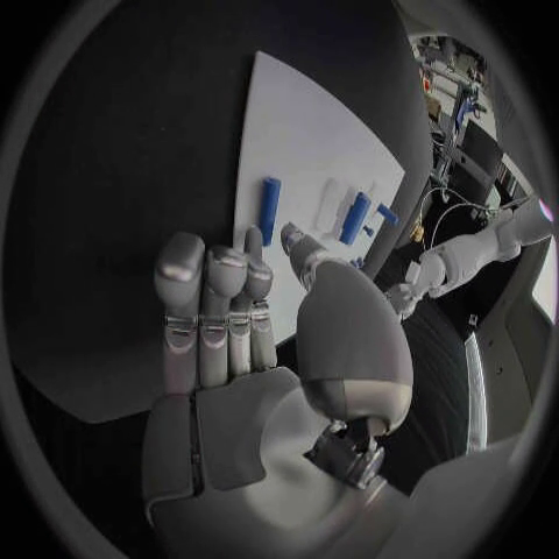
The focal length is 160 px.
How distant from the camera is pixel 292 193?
0.149 m

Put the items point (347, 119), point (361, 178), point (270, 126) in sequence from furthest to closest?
1. point (361, 178)
2. point (347, 119)
3. point (270, 126)

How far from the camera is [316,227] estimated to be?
200mm

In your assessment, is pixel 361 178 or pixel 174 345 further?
pixel 361 178

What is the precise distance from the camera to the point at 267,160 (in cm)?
11.5

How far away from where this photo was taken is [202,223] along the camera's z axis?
0.121 meters

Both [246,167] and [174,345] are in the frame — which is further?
[246,167]

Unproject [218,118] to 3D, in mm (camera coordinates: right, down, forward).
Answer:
(-40, -89, 81)

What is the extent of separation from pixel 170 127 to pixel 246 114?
0.052 metres

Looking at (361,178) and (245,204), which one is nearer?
(245,204)

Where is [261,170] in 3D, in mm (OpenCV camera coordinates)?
(-12, -72, 118)

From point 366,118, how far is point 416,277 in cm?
37.2

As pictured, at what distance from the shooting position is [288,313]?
0.308 metres

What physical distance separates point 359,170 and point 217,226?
19.3 centimetres

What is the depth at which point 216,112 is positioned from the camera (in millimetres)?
78

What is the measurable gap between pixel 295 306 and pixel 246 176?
0.230 m

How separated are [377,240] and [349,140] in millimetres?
354

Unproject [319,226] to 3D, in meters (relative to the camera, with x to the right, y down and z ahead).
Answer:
(0.059, -0.058, 0.203)

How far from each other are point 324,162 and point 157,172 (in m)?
0.153

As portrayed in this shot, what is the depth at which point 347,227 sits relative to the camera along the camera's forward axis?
19.9 cm

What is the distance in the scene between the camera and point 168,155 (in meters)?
0.078

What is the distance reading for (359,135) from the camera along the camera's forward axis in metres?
0.143

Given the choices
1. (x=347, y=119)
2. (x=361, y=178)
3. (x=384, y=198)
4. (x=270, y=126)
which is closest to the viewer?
(x=270, y=126)
